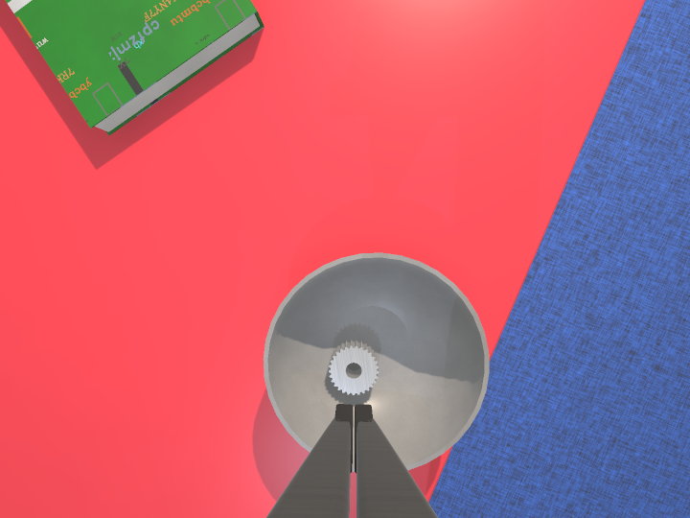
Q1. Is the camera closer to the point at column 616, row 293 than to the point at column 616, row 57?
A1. nope

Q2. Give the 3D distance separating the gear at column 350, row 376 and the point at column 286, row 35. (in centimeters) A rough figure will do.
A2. The distance from the gear at column 350, row 376 to the point at column 286, row 35 is 26 cm.

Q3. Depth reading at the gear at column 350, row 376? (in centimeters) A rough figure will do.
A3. Measured from the camera, the gear at column 350, row 376 is 29 cm away.

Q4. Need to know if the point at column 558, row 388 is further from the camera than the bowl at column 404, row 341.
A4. yep

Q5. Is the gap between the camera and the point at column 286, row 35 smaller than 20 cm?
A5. nope

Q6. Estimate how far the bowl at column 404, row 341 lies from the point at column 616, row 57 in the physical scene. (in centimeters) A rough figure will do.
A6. The segment joining the point at column 616, row 57 and the bowl at column 404, row 341 has a length of 26 cm.

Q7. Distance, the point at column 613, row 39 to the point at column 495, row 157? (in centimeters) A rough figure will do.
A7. The actual distance between the point at column 613, row 39 and the point at column 495, row 157 is close to 12 cm.

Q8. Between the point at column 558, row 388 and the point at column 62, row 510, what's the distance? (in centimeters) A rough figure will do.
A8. A straight line from the point at column 558, row 388 to the point at column 62, row 510 would be 112 cm long.

